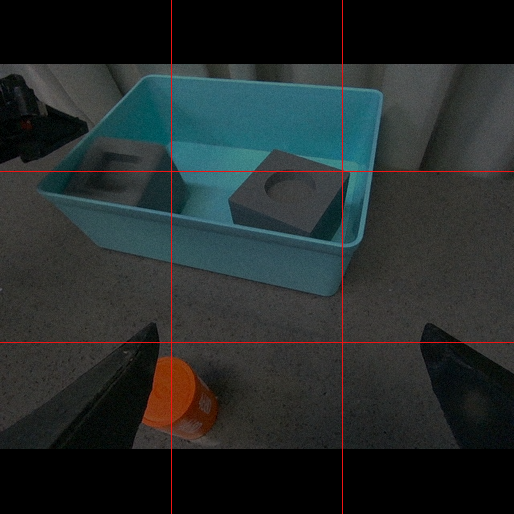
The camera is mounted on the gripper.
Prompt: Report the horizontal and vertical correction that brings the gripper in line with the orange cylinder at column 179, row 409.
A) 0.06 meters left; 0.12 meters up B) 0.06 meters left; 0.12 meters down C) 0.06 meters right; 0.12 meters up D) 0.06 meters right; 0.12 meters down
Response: B)

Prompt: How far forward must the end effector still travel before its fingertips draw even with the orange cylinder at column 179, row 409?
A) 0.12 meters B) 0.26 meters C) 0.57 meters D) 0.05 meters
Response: D)

